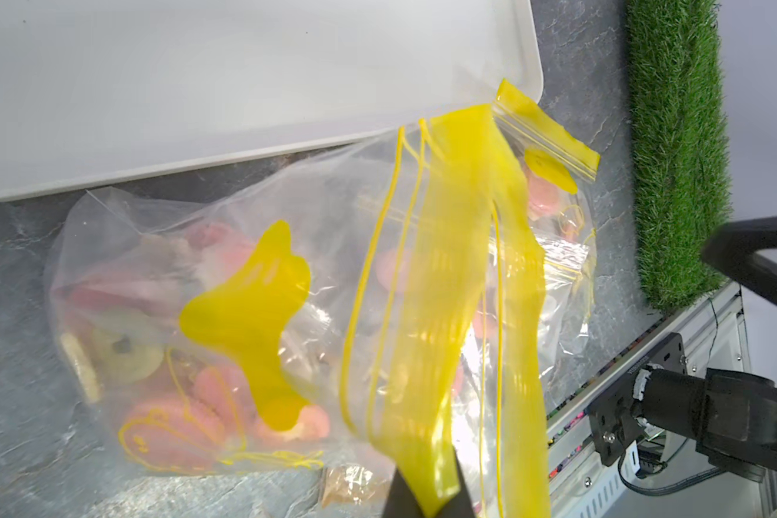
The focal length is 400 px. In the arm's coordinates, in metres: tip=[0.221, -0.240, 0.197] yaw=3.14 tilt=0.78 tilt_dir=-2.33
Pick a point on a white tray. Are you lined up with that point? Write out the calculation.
White tray: pixel (82, 41)
Going straight down, the gripper lands at: (255, 350)
Gap right in the image ≈ -0.086 m
Gap up in the image ≈ 0.152 m
Image right, in the arm's axes = (cos(yaw), sin(yaw)) = (cos(3.14), sin(3.14)) = (-1.000, 0.002)
Image up, in the arm's axes = (-sin(yaw), cos(yaw)) = (-0.002, -1.000)
Move = gap right * image right + gap up * image up = -0.086 * (-1.000, 0.002) + 0.152 * (-0.002, -1.000) = (0.086, -0.152) m
New position = tip + move = (0.221, -0.240) + (0.086, -0.152) = (0.307, -0.392) m
Distance to move = sqrt(0.086^2 + (-0.152)^2) = 0.175 m
Lined up (within 0.02 m)? 0.175 >= 0.02, so no
